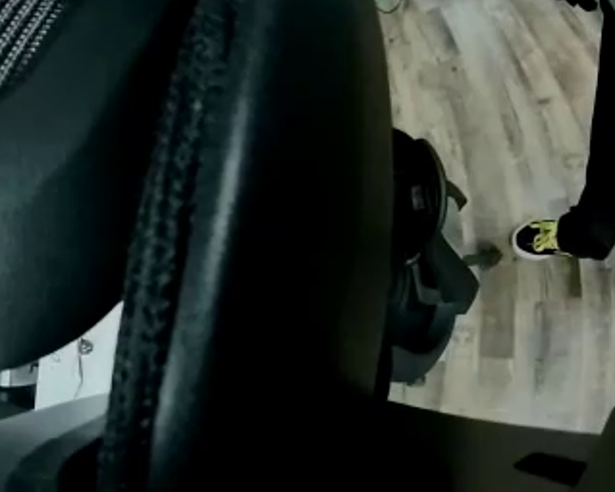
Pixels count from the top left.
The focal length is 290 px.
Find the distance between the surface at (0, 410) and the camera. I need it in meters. 0.83
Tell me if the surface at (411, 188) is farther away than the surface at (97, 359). No.
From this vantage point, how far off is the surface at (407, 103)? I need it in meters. 1.16
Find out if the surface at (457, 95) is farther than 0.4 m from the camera Yes.
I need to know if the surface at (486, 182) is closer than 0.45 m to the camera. No.
